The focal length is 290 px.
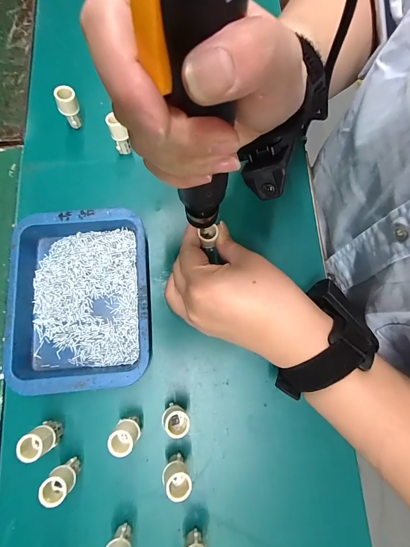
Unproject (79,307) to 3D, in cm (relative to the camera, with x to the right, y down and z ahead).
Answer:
(-11.8, 3.2, 27.5)

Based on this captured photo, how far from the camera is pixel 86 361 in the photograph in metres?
0.266

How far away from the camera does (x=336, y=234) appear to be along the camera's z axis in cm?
28.5

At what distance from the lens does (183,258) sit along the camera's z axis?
0.790ft

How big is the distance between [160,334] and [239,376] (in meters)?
0.084

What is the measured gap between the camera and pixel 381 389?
20.2 cm

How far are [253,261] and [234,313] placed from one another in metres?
0.047

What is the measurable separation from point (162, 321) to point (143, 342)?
0.115 feet

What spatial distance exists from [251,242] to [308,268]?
2.44 inches

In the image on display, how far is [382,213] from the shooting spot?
211 mm

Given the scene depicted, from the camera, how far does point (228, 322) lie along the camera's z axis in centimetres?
22.2

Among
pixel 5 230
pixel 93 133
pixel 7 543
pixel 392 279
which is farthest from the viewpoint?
pixel 93 133

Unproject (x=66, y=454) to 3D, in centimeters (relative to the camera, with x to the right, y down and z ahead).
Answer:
(-11.7, 15.3, 25.2)

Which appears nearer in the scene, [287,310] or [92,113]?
[287,310]

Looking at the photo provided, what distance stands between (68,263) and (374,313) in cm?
27.4

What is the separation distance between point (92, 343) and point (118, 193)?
0.544 feet

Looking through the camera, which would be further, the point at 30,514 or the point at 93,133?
the point at 93,133

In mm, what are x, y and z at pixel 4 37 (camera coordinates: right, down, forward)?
(-238, -280, 342)

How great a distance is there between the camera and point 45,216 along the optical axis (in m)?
0.271

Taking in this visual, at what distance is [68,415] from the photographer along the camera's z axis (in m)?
0.261

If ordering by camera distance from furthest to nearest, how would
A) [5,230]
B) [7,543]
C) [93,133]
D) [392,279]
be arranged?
1. [93,133]
2. [5,230]
3. [7,543]
4. [392,279]

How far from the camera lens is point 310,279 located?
0.291 m

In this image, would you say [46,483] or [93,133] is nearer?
[46,483]
